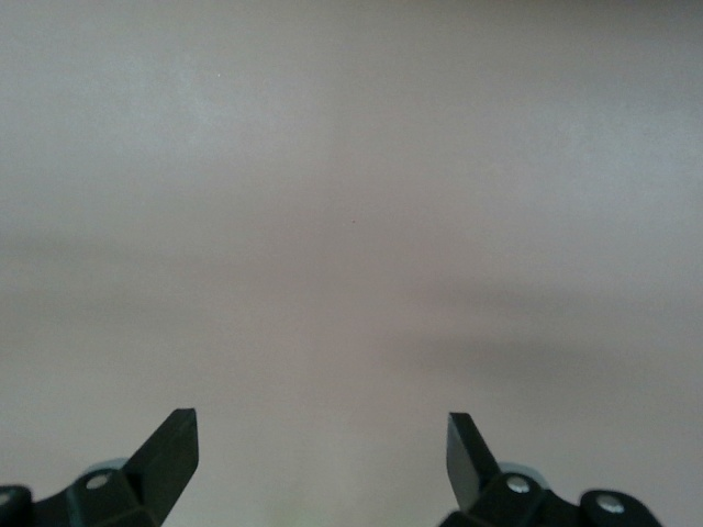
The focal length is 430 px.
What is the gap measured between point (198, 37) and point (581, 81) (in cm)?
47.2

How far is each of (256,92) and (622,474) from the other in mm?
752

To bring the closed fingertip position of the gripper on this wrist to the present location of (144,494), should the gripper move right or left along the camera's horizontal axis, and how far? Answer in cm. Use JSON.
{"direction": "left", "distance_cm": 4.6}

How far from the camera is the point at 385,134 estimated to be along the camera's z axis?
1.750ft

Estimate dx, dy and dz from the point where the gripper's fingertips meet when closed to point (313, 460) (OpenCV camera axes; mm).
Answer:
(-50, 233, 470)

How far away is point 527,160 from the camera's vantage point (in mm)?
537

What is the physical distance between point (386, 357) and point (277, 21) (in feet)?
1.488

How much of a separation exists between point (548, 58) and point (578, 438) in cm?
52.6

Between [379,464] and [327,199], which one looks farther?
[379,464]

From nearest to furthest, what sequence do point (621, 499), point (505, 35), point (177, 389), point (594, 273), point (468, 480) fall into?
point (621, 499), point (468, 480), point (505, 35), point (594, 273), point (177, 389)

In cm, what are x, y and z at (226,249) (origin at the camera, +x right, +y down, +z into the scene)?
(-17.0, -2.1, 56.7)

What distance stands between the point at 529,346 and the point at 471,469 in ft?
1.715

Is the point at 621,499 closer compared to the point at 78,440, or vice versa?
the point at 621,499

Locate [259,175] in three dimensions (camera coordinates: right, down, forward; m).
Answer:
(-0.121, -0.116, 0.546)

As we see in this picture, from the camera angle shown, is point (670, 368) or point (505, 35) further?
point (670, 368)

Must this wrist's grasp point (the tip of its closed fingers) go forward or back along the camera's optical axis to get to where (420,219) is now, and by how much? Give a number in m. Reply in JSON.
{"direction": "forward", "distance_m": 0.391}

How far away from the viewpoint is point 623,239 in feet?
1.826

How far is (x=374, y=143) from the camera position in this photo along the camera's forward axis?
0.536 m

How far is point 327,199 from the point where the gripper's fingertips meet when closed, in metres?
0.414

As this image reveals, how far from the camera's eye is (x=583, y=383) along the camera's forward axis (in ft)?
1.971

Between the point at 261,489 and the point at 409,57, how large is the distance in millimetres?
644

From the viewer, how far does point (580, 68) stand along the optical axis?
1.685 feet

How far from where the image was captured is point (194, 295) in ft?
1.908

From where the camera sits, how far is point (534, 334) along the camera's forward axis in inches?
23.08

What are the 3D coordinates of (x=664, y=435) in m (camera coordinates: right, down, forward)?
(0.453, 0.249, 0.616)

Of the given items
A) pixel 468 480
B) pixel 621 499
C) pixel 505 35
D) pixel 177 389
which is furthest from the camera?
pixel 177 389

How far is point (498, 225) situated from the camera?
21.86 inches
